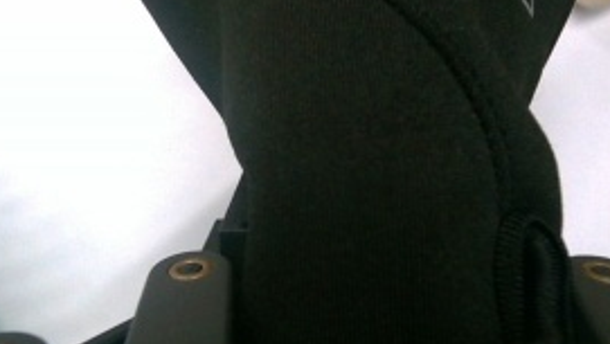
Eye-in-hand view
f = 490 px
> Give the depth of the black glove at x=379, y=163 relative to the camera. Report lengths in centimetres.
7.2 cm.
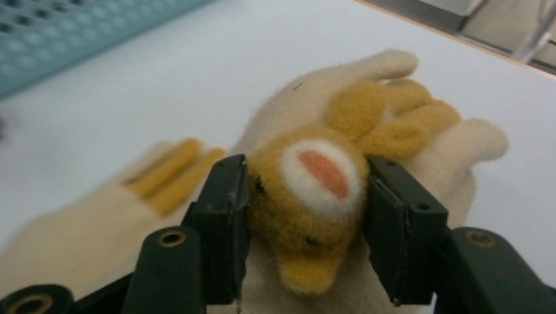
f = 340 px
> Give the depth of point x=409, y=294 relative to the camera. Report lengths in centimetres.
7.3 cm.
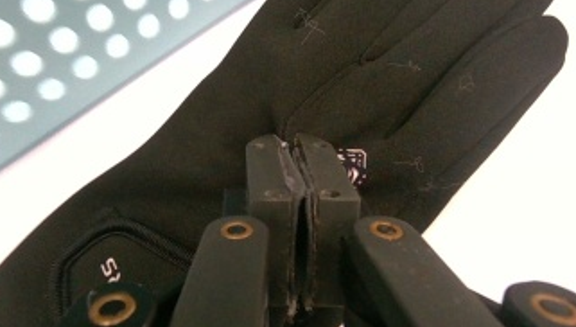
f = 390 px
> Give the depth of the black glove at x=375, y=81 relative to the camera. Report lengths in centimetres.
13.5 cm.
